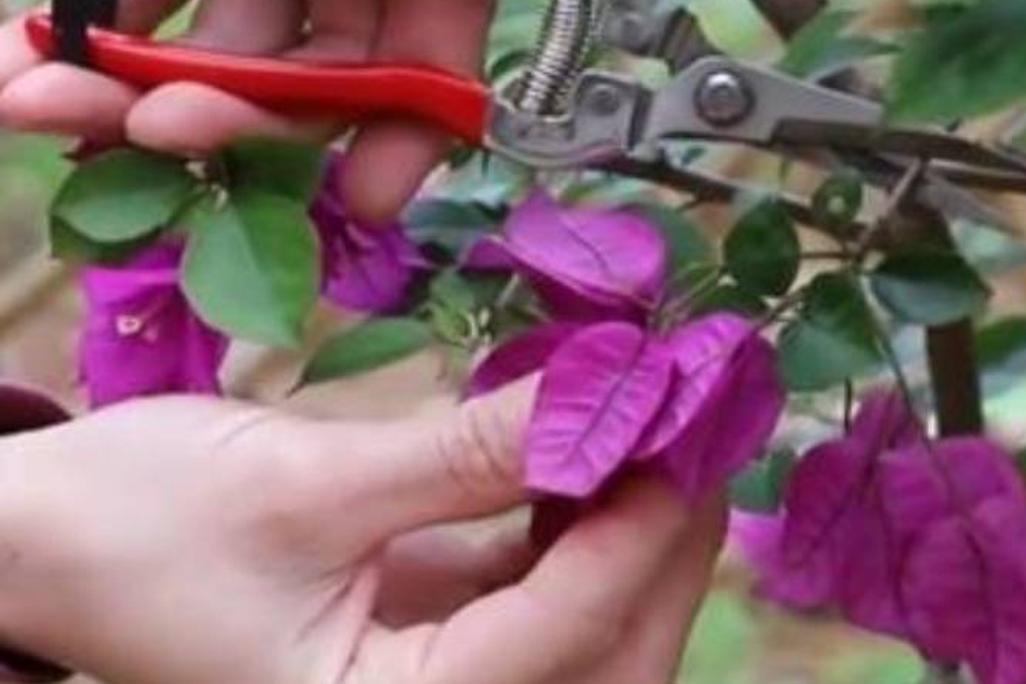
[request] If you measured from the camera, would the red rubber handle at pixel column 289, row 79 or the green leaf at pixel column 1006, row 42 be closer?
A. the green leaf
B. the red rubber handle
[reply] A.
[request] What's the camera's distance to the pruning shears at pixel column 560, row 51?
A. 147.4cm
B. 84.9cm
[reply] B.
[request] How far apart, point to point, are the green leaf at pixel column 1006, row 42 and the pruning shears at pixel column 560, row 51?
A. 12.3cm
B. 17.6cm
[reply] B.
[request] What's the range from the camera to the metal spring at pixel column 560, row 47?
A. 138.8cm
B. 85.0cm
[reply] B.
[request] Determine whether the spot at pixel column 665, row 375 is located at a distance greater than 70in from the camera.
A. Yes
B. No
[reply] B.
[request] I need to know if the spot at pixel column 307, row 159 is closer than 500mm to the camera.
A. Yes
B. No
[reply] B.
